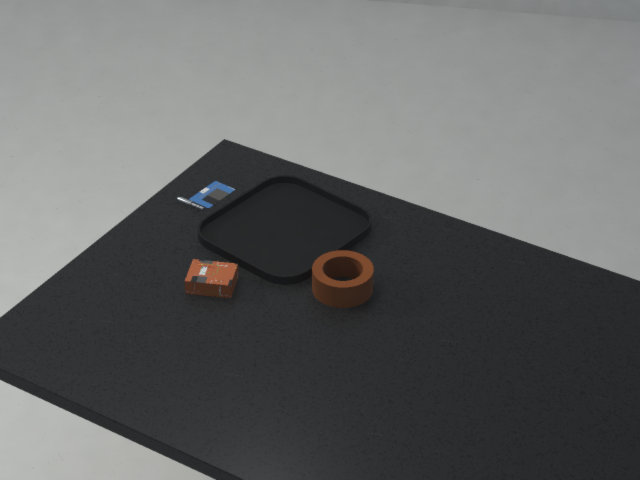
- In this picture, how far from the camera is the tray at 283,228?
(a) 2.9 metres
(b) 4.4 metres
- a
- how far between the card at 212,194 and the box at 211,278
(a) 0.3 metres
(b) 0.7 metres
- a
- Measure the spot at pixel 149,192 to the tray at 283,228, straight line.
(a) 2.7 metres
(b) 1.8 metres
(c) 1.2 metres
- b
